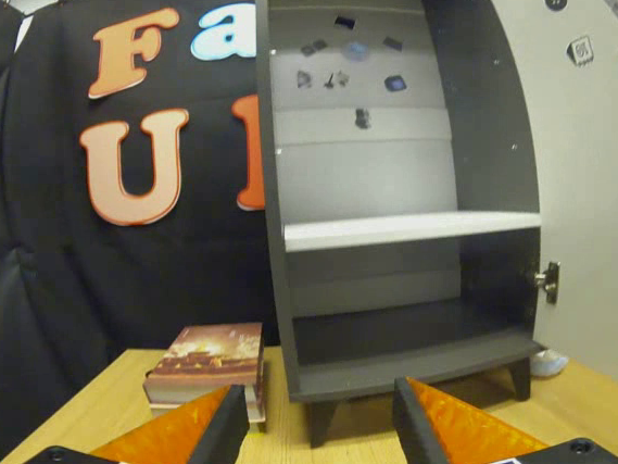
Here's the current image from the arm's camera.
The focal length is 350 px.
more distant: the point at 127,188 or the point at 280,315 = The point at 127,188
3D dist the point at 279,93 to the point at 127,188 = 48.2 centimetres
range delta the point at 279,93 minus the point at 519,143 = 21.0 centimetres
depth to the point at 315,78 = 65.9 centimetres
